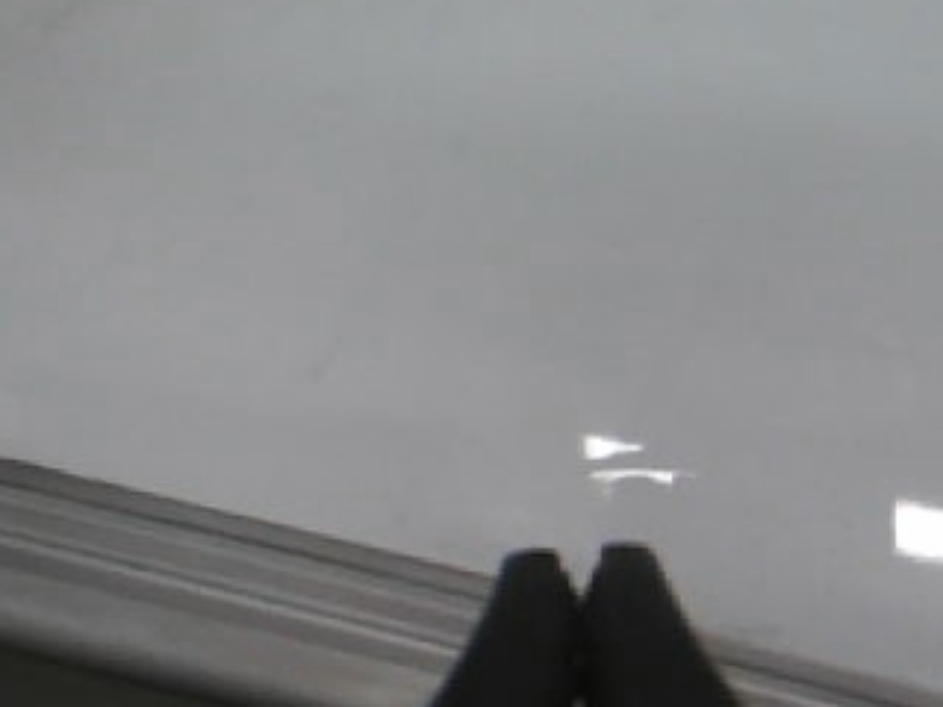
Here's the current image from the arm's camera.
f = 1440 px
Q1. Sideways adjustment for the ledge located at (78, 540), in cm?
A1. left: 6.0

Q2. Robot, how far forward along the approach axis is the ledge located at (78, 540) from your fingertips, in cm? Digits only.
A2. 4.9

